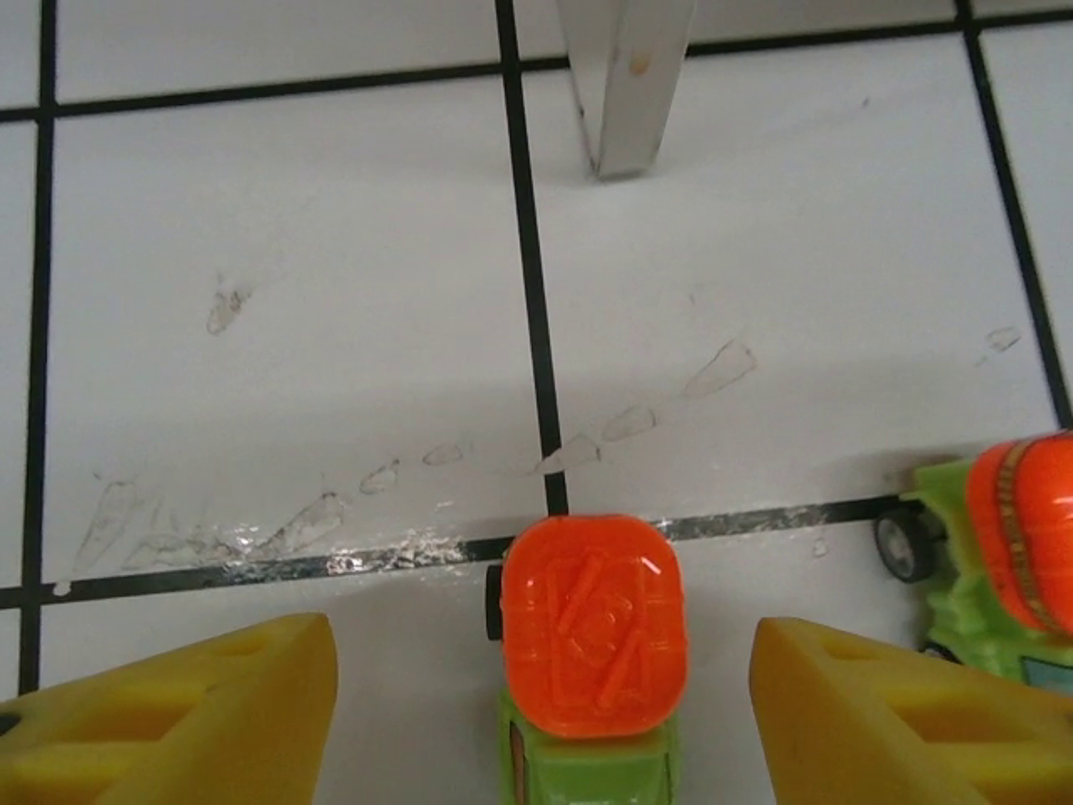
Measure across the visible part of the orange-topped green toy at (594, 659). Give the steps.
True span: about 2.4 cm
Edges: (505, 659), (686, 659)
Span in pixels = 686 - 505 = 181 px
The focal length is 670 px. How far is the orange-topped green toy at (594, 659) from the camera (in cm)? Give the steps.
Depth = focal length * true span / span in pixels = 670 * 2.4 / 181 = 8.9 cm
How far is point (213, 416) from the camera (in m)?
0.129
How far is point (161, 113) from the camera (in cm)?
14.0
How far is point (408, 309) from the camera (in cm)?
13.2
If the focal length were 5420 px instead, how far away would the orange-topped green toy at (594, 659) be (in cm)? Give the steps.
Depth = focal length * true span / span in pixels = 5420 * 2.4 / 181 = 71.9 cm
